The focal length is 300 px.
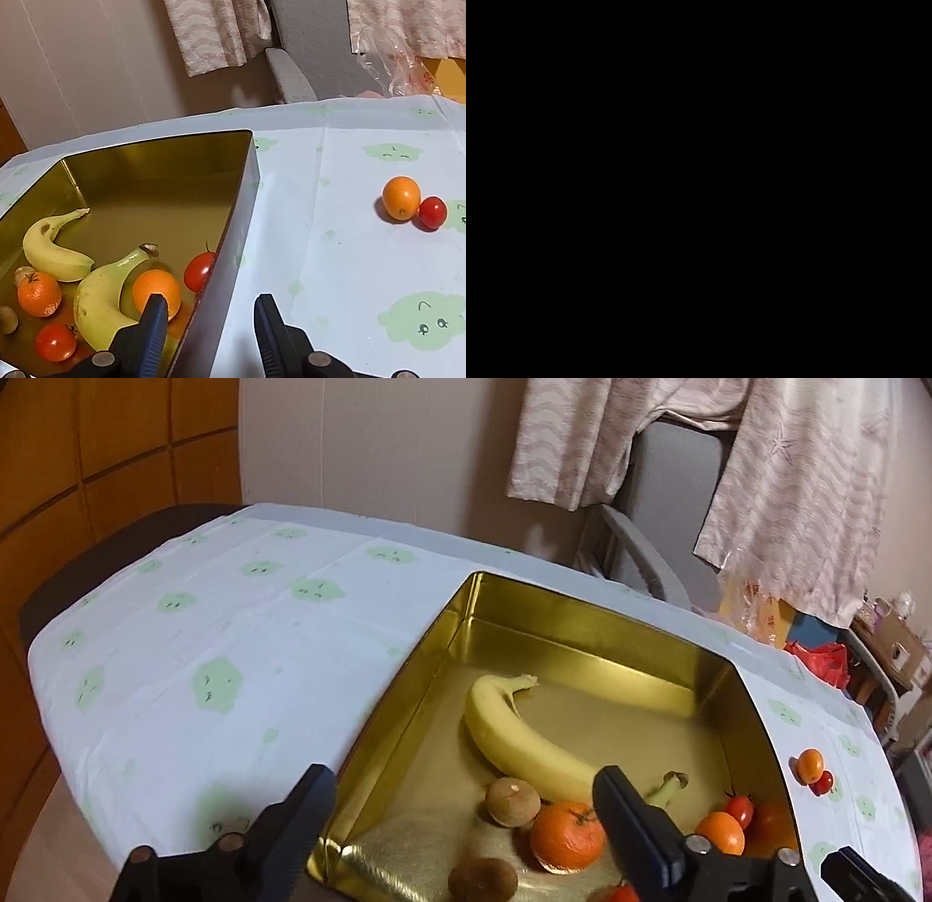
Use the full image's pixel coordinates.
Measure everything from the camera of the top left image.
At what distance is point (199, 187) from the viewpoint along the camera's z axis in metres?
0.332

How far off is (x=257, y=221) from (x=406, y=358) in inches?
6.68

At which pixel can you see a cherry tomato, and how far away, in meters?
[432, 212], 0.201 meters

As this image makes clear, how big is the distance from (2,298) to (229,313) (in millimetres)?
248

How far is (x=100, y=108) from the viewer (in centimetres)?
135.2

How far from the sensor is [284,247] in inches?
9.21

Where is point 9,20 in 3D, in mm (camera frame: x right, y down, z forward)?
(-1097, -921, 1037)

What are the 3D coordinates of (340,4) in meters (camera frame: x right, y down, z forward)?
(0.354, -0.608, 0.801)

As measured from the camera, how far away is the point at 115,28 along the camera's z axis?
112.2 centimetres

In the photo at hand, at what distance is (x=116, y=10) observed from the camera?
107.1cm

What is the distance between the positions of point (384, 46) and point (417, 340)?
0.672 metres

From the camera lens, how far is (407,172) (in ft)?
0.915

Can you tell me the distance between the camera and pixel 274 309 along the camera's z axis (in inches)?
3.99

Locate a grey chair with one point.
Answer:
(295, 28)

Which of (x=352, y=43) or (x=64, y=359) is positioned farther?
(x=352, y=43)

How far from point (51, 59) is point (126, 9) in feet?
1.567

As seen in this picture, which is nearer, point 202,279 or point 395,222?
point 202,279

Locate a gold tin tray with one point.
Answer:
[241,223]

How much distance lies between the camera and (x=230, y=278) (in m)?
0.196

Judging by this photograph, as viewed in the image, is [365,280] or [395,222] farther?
[395,222]
